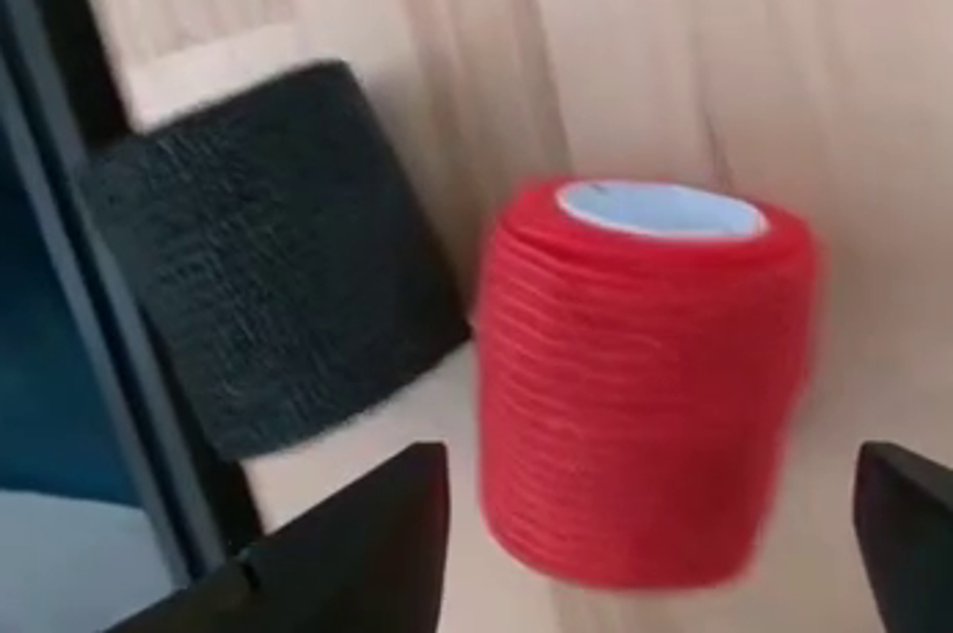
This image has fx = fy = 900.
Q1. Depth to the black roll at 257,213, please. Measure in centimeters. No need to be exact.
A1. 13

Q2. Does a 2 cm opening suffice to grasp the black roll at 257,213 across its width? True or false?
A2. false

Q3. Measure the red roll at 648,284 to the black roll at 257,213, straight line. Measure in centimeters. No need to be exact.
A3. 6

